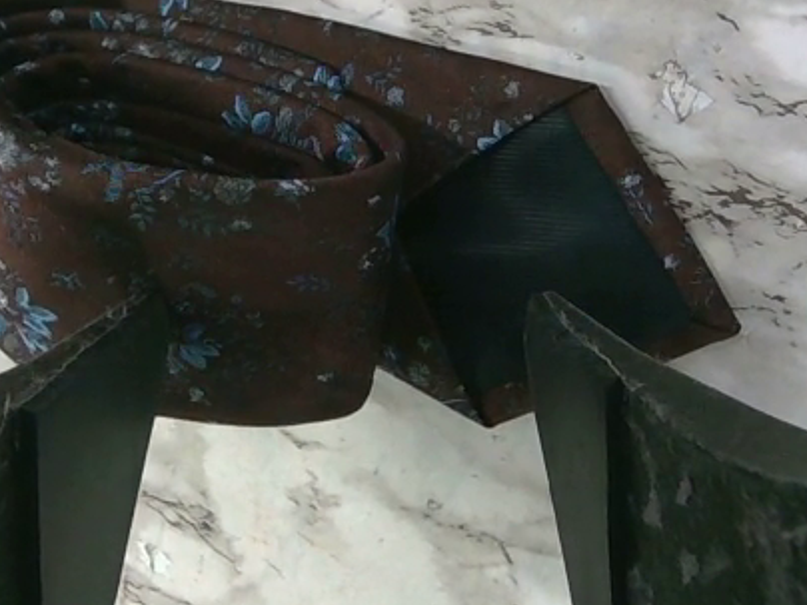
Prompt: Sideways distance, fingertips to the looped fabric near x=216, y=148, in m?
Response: 0.029m left.

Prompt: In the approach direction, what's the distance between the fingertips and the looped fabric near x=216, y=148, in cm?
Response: About 3.9cm.

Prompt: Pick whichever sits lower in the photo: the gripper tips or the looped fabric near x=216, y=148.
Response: The gripper tips.

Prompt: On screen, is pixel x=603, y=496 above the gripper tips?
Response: No.

